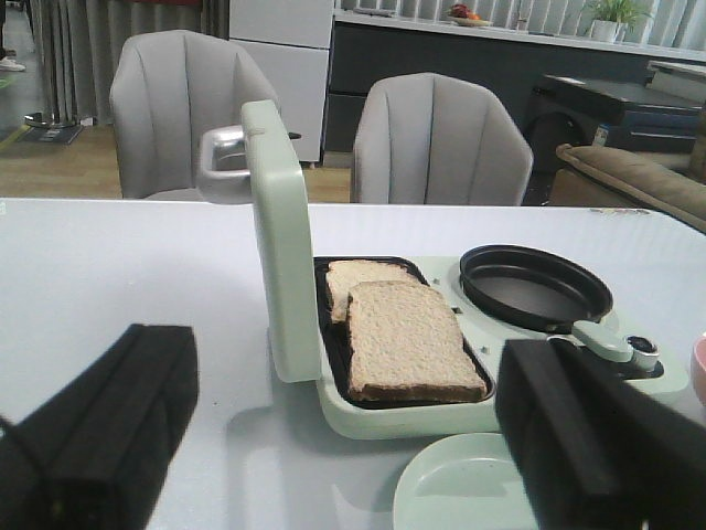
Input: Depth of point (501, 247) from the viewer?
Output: 675 mm from the camera.
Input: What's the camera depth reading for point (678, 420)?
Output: Somewhere near 75 mm.
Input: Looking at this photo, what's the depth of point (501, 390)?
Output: 106 mm or so.
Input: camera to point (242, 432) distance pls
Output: 458 mm or so.
